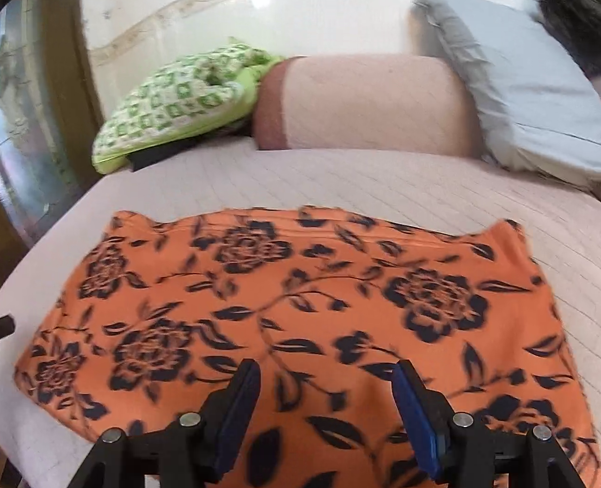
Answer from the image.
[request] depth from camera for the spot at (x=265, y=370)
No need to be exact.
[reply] ~16 cm.
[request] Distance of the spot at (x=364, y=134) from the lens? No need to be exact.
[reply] ~49 cm.
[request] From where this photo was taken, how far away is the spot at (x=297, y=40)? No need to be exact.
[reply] ~68 cm.
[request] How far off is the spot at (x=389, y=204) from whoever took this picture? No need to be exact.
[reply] ~36 cm.
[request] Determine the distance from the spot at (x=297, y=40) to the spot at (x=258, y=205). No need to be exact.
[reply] ~61 cm.
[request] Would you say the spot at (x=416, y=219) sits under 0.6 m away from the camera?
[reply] Yep.
